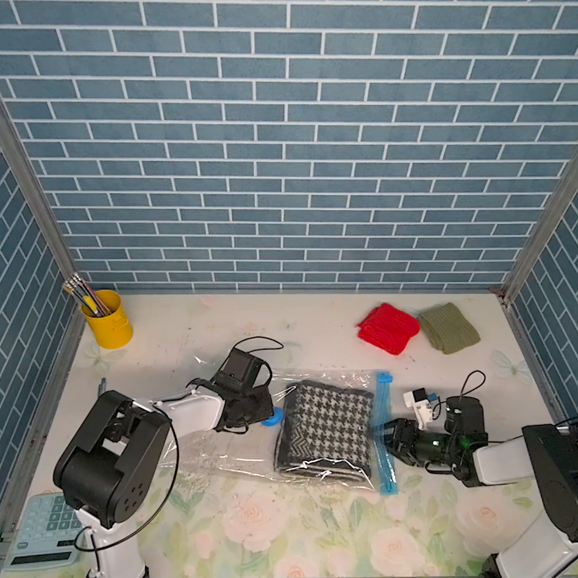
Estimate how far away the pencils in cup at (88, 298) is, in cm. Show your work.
Actual size ≈ 11.6 cm
Edges: (70, 279), (107, 316)
Size in the image = √((107 - 70)² + (316 - 279)²) = 52 px
Focal length ≈ 450 px
Depth = focal length × actual size / size in the image = 450 × 11.6 / 52 = 100.4 cm
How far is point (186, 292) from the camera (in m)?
1.261
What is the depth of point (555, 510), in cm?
50.8
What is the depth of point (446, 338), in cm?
107.8
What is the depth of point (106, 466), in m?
0.507
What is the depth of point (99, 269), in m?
1.208
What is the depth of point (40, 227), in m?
1.063
